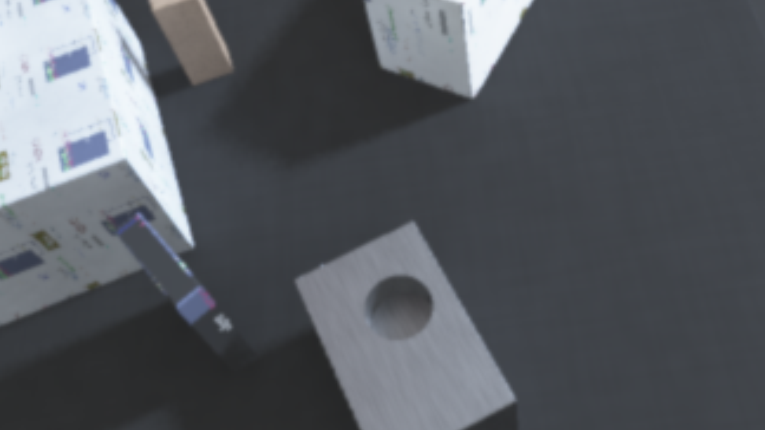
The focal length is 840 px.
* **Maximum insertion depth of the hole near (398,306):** 17 mm
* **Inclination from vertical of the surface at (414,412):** 90°
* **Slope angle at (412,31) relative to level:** 90°
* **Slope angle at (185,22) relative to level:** 90°
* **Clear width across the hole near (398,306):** 27 mm
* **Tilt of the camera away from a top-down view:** 31°
